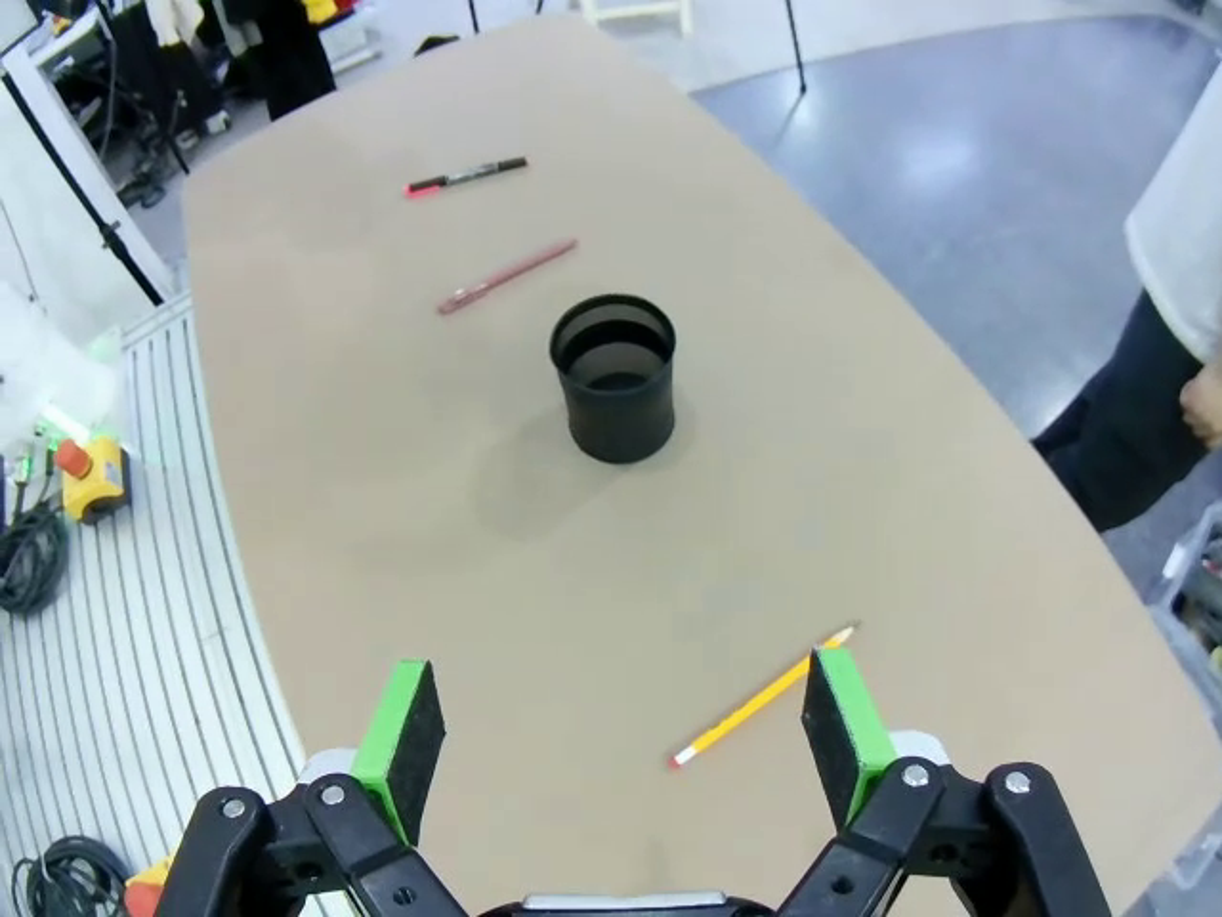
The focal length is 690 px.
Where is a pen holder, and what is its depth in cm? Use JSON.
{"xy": [613, 342], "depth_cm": 49.6}
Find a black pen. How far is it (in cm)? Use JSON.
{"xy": [440, 182], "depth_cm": 67.2}
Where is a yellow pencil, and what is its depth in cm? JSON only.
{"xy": [774, 692], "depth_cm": 43.0}
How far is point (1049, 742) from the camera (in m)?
0.396
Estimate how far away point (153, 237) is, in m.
2.197
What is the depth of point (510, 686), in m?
0.450
